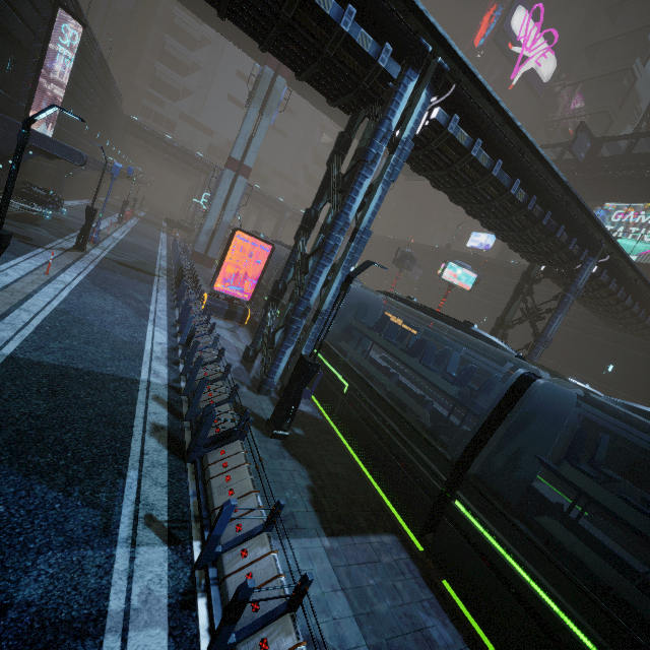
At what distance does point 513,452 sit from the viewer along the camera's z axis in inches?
293

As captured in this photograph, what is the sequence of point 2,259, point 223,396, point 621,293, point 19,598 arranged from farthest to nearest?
point 621,293, point 2,259, point 223,396, point 19,598

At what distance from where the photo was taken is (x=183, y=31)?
247ft

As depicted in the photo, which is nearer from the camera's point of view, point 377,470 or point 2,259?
point 377,470

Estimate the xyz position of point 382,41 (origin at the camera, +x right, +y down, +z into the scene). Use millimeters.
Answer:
(1610, -7963, 9117)

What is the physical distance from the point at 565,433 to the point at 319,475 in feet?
32.0

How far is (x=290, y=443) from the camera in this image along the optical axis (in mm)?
9406

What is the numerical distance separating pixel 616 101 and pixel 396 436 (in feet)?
214

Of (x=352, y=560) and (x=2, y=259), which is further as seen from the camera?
(x=2, y=259)

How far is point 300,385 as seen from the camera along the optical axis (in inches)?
352

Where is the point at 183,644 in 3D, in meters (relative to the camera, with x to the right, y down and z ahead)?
(-1.78, 4.01, 4.08)

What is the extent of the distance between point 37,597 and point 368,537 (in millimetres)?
5729

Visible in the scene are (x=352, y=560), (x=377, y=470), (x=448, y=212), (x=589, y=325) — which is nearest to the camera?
(x=352, y=560)

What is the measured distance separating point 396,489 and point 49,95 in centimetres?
2743

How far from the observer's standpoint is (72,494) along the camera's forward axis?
17.1ft

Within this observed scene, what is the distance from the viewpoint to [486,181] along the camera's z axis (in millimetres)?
12320

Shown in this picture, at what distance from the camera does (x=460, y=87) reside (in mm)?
10695

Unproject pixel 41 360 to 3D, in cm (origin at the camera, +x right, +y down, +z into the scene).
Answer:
(-695, 86, 796)

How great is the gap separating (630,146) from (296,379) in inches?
1517

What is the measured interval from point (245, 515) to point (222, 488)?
0.82m

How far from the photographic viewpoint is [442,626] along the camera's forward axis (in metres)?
5.97

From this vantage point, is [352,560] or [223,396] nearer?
[352,560]

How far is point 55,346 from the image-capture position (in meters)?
8.72
